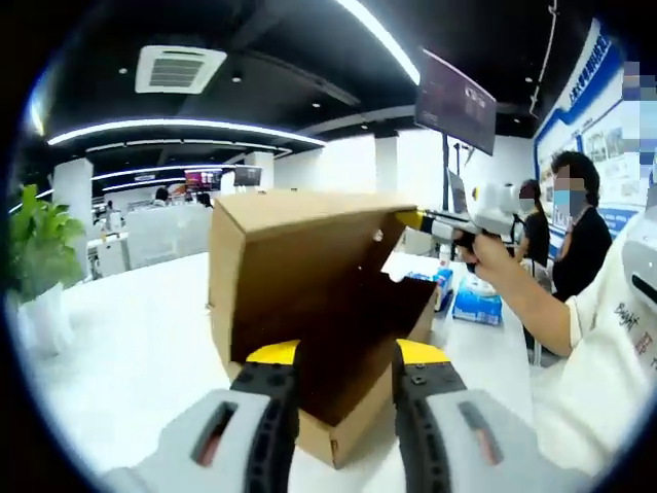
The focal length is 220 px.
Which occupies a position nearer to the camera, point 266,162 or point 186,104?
point 186,104

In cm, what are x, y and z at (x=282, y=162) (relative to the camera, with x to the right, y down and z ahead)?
(-142.9, -254.7, 611.4)

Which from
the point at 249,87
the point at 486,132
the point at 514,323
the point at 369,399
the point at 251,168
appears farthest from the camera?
the point at 251,168

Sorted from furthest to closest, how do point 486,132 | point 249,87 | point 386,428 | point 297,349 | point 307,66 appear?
point 249,87
point 307,66
point 486,132
point 386,428
point 297,349

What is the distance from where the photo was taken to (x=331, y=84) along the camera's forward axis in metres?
2.595

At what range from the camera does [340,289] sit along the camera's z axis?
35.9 centimetres

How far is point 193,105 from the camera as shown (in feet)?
7.614

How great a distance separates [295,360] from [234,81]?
3144 mm

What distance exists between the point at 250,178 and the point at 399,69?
295.3cm

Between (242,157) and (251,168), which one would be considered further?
(242,157)

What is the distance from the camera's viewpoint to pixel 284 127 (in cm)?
414.0

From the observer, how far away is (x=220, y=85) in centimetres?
206.2

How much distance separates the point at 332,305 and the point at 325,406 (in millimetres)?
181

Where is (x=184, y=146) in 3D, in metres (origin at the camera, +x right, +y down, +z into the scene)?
(-3.531, -2.392, 3.962)

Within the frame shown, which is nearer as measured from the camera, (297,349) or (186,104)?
(297,349)

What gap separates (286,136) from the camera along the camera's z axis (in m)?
4.455

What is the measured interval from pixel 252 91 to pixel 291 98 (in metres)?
0.708

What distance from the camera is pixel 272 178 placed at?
20.432 ft

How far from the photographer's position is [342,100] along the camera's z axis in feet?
10.213

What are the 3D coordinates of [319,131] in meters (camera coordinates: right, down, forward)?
(-0.249, -2.653, 4.490)

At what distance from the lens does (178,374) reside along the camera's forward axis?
0.216 m

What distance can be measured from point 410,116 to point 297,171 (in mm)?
3503

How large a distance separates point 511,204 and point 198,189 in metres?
3.564
